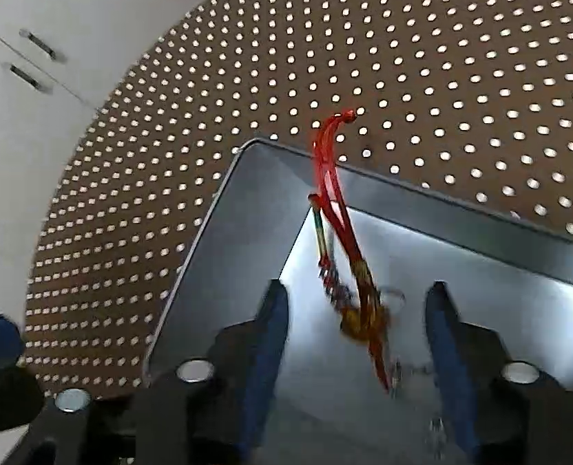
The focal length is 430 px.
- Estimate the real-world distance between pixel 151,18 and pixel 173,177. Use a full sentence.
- Pixel 173,177 lies at a distance from pixel 151,18 of about 84.2 cm.
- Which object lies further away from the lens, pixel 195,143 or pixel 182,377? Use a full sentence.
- Between pixel 195,143 and pixel 182,377, the greater distance from the camera belongs to pixel 195,143.
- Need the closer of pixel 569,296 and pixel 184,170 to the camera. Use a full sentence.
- For pixel 569,296 versus pixel 184,170, closer to the camera is pixel 569,296.
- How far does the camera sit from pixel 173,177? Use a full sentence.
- The camera's distance to pixel 173,177 comes out to 24.0 cm.
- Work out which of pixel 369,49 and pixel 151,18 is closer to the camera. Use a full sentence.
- In this photo, of pixel 369,49 and pixel 151,18, the one closer to the camera is pixel 369,49.
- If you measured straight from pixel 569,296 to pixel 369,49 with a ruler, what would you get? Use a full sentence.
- Taking depth into account, pixel 569,296 and pixel 369,49 are 15.6 cm apart.
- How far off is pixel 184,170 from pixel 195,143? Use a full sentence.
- The distance of pixel 195,143 from pixel 184,170 is about 1.7 cm.
